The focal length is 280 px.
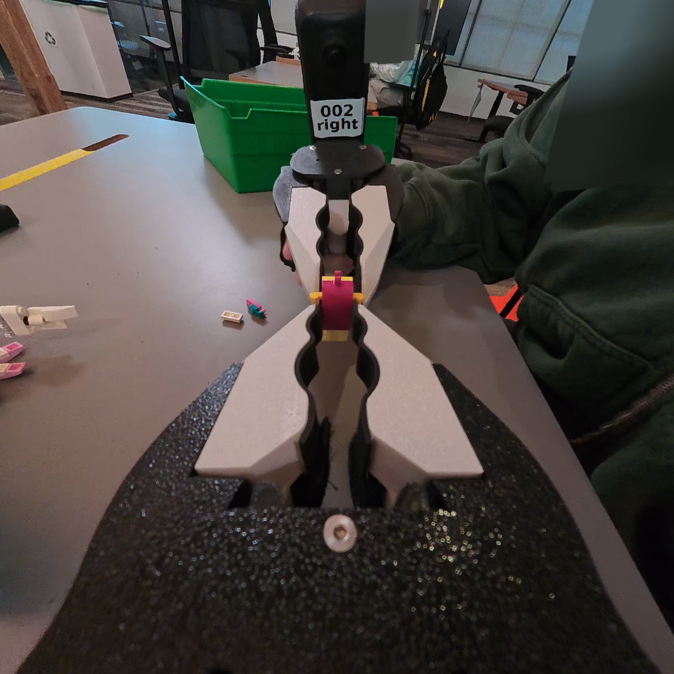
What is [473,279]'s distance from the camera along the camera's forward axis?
0.349 meters

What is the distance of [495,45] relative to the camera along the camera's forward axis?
4.755 metres

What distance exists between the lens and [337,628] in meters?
0.040

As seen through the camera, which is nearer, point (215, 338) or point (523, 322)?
point (215, 338)

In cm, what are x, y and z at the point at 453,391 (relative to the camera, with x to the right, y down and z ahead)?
(3.5, 1.6, 8.4)

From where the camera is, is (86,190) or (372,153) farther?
(86,190)

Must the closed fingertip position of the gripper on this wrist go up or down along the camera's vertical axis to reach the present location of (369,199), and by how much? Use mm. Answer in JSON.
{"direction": "up", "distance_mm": 80}

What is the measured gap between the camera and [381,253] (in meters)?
0.171

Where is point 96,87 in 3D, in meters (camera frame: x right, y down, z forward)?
(-2.668, -2.773, 3.139)

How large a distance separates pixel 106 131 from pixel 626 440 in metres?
0.845

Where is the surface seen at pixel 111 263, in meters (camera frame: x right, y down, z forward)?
(-0.218, -0.071, 0.273)

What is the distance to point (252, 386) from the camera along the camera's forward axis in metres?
0.086

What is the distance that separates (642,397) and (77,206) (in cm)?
55.4

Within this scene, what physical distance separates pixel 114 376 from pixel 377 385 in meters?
0.196

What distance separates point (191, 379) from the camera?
199 millimetres

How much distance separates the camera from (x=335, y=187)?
213 millimetres

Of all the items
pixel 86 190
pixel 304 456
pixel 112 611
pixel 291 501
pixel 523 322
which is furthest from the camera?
pixel 86 190

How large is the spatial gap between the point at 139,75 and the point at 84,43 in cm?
124.5

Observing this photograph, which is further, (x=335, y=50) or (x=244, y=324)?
(x=244, y=324)

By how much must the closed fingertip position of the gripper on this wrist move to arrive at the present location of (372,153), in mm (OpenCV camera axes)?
(28, -128, 69)

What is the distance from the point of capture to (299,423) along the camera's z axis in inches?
2.91

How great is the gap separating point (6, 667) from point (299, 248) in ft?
0.703

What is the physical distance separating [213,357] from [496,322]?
0.274 metres

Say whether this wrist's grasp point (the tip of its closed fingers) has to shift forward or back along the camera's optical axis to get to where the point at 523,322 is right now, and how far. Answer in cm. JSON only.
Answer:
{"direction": "forward", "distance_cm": 12.3}

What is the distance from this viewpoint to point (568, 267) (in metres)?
0.230

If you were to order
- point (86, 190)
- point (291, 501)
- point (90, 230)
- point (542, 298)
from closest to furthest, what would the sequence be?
point (291, 501) → point (542, 298) → point (90, 230) → point (86, 190)

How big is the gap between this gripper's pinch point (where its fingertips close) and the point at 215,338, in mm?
124
